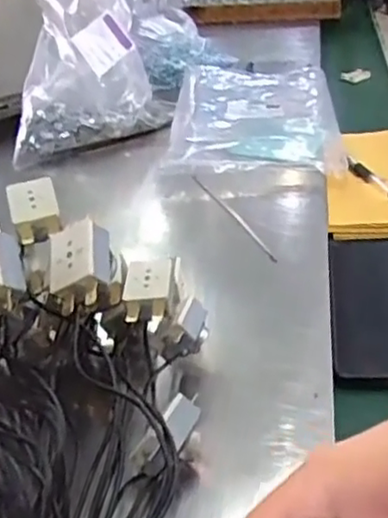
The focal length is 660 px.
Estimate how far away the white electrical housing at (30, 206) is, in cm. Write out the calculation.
Edges: (26, 181), (41, 240)
Physical size ≈ 3.6 cm
Size in pixels = √((41 − 26)² + (240 − 181)²) = 61 px
Depth = focal length × physical size ÷ size in pixels = 660 × 3.6 ÷ 61 = 39.0 cm
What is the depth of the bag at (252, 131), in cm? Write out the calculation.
Edges: (159, 165), (345, 164)
Physical size ≈ 21.4 cm
Size in pixels = √((345 − 159)² + (165 − 164)²) = 186 px
Depth = focal length × physical size ÷ size in pixels = 660 × 21.4 ÷ 186 = 75.9 cm
